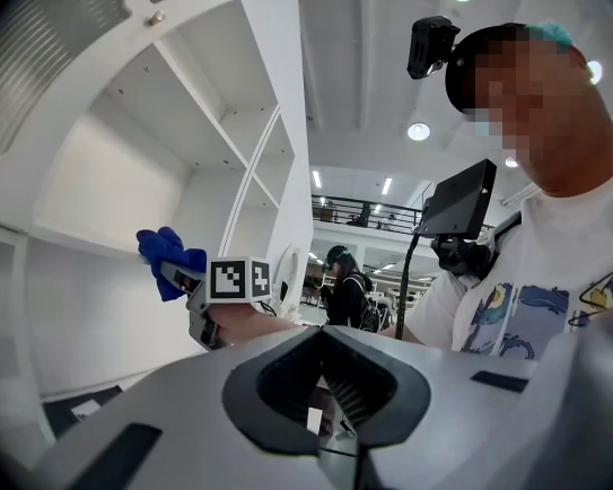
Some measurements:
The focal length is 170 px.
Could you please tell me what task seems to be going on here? Apparently wiping a white shelf unit
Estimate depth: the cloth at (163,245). 247 mm
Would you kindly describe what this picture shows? A person in a white patterned T-shirt with a head-mounted camera stands by a white shelf unit, where a gripper with a black-and-white marker cube holds something blue and soft, while another person in dark clothes stands in the background of a bright indoor space.
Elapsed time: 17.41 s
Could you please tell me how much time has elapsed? 17.41 s
